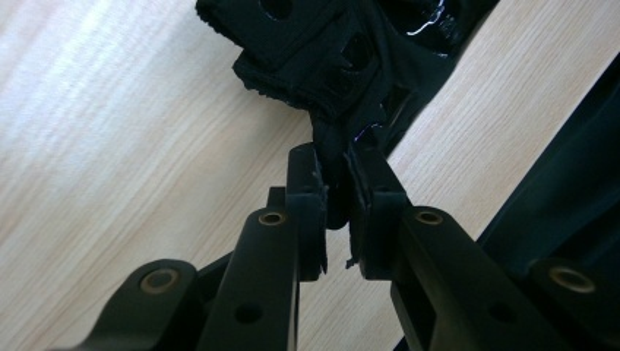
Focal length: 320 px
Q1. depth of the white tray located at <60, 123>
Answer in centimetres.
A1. I don't see any white tray in this image.

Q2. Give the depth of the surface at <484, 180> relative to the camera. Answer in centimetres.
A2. approximately 16.0 cm

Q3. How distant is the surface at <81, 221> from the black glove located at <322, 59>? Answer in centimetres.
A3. approximately 11.6 cm

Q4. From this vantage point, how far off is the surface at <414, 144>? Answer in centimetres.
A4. approximately 15.1 cm

